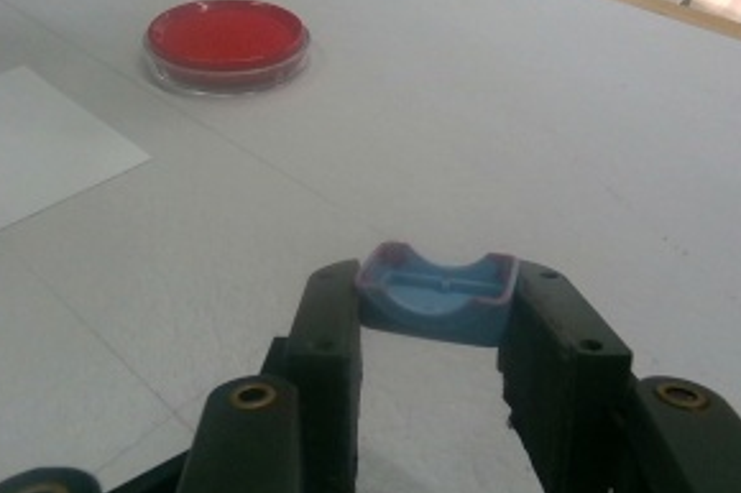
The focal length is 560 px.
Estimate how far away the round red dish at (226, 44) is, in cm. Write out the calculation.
Physical size ≈ 7.3 cm
Edge pixels: (146, 45), (305, 45)
Apparent size = 305 − 146 = 159 px
Depth = focal length × physical size ÷ apparent size = 560 × 7.3 ÷ 159 = 25.7 cm
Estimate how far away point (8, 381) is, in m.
0.148
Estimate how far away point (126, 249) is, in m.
0.185
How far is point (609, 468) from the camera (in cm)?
7.5
